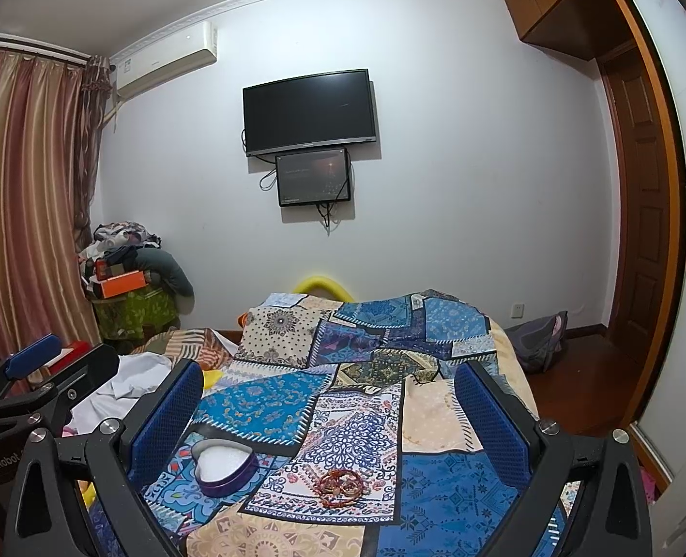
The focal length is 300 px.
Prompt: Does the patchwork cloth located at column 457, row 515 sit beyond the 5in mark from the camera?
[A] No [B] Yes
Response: B

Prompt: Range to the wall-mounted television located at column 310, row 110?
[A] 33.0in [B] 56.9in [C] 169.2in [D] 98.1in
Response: B

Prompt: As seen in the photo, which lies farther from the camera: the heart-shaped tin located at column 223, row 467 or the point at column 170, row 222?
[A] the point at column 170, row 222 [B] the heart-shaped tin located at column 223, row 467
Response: A

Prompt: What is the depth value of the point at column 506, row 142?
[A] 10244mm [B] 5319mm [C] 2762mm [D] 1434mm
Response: D

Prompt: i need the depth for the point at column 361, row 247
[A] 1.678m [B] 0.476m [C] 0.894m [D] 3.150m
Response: A

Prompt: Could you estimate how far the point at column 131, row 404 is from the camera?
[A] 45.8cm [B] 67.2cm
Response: B

